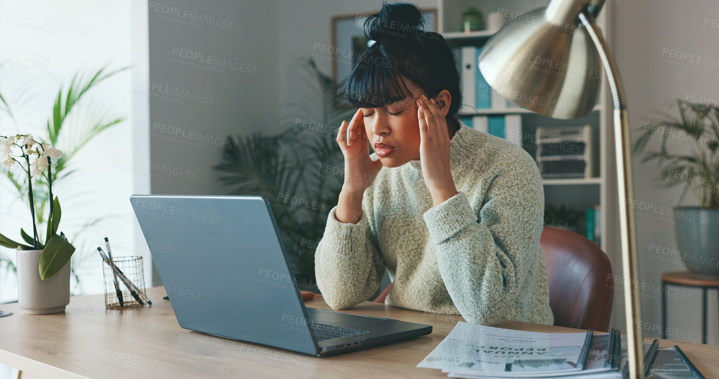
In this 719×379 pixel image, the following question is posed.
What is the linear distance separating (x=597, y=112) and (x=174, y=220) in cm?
216

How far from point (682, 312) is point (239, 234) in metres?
2.52

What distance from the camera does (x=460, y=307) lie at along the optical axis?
99 centimetres

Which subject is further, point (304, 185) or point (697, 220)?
point (304, 185)

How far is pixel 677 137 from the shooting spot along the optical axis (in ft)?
8.32

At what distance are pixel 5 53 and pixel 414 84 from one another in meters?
1.95

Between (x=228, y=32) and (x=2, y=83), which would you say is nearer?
(x=2, y=83)

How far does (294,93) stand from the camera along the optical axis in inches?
124

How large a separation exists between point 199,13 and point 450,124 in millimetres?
1766

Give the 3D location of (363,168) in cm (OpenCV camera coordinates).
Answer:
(1, -4, 125)

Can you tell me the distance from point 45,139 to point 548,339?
2.20m

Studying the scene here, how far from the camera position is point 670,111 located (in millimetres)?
2537

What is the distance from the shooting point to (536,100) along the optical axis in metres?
0.62

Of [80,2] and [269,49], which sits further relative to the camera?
[269,49]

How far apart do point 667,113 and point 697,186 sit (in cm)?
34

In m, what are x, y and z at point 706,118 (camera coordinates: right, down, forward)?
(1.51, -0.31, 2.49)

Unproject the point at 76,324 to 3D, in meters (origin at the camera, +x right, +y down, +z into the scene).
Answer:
(-0.50, 0.24, 1.01)

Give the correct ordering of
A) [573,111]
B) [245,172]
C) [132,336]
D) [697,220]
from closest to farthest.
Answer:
[573,111]
[132,336]
[697,220]
[245,172]

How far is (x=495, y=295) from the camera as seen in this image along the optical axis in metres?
0.95

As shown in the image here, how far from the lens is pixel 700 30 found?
2.50 m

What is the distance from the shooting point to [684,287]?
2.50 metres

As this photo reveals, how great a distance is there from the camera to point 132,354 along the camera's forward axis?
0.79 metres

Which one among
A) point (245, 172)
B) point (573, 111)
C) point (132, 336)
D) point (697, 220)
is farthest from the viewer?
point (245, 172)
